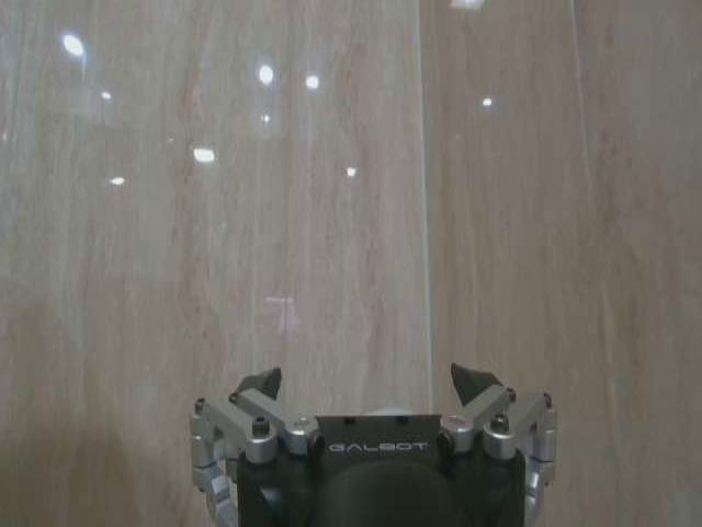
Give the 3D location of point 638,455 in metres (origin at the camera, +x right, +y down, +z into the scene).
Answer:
(0.159, 0.077, 0.197)

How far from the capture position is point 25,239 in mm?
371

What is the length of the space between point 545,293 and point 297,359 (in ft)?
0.85

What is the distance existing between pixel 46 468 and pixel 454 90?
0.53 metres

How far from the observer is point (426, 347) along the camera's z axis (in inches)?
17.25

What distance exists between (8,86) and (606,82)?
0.56m

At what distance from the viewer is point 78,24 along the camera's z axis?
411 millimetres

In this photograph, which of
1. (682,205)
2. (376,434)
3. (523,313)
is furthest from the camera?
(523,313)

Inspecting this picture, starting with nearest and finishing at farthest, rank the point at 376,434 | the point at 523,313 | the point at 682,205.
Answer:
the point at 376,434 < the point at 682,205 < the point at 523,313

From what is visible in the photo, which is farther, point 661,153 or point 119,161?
point 119,161

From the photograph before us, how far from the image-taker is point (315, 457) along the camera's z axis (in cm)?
11.9

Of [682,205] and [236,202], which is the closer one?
[682,205]

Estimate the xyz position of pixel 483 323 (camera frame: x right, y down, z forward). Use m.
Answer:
(0.126, 0.038, 0.349)

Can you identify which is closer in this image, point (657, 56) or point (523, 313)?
point (657, 56)

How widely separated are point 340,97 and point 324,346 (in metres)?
0.24

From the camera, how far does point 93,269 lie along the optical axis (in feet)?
1.25

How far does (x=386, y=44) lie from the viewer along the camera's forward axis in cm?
48.9

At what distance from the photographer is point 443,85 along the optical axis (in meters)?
0.44

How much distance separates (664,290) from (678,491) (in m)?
0.08

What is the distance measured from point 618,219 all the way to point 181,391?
40.4 centimetres

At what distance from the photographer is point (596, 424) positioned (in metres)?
0.23

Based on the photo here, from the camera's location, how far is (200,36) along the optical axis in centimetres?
43.9

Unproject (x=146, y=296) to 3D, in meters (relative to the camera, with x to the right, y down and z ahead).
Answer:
(-0.229, 0.020, 0.388)
